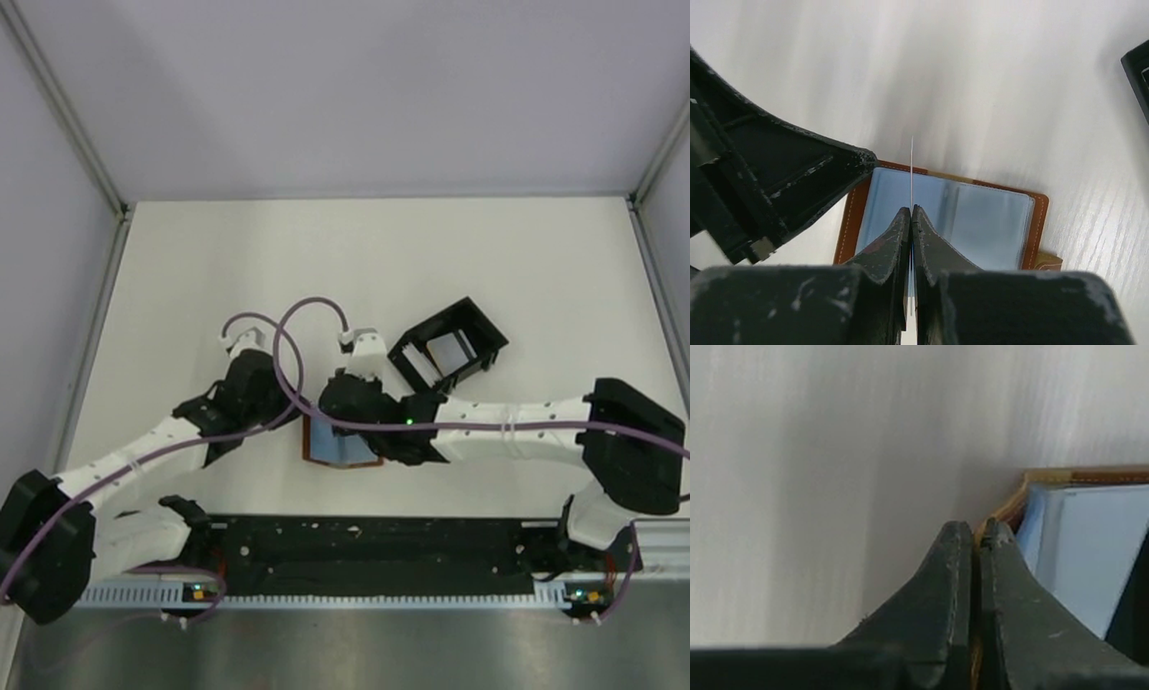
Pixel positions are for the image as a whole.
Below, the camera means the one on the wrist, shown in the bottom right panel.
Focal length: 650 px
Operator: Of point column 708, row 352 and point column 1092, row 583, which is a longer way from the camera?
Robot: Point column 1092, row 583
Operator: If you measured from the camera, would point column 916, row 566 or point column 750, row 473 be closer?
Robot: Point column 750, row 473
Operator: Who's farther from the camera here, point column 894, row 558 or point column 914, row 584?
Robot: Point column 894, row 558
